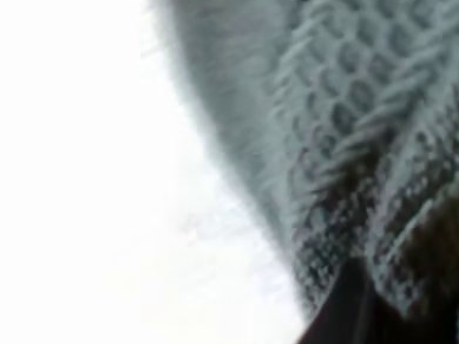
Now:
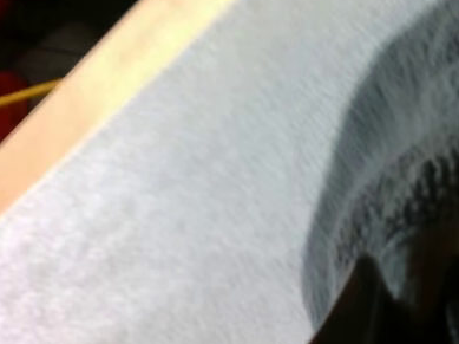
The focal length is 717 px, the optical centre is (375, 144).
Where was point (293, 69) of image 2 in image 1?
out of view
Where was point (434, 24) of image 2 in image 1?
out of view
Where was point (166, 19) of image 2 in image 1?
out of view
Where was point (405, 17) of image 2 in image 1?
out of view
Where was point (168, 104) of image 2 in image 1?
out of view
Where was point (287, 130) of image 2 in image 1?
out of view
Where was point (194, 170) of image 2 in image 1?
out of view
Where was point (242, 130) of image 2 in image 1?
out of view
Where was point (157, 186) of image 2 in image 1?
out of view
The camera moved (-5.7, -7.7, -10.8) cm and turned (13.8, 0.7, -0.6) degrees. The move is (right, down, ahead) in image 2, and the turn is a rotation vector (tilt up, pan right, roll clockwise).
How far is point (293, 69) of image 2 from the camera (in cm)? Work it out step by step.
In image 1: out of view, so can't triangulate
Depth by eye: about 38.6 cm
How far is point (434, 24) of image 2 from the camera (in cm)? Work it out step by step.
In image 1: out of view, so can't triangulate
Depth by eye: about 32.6 cm
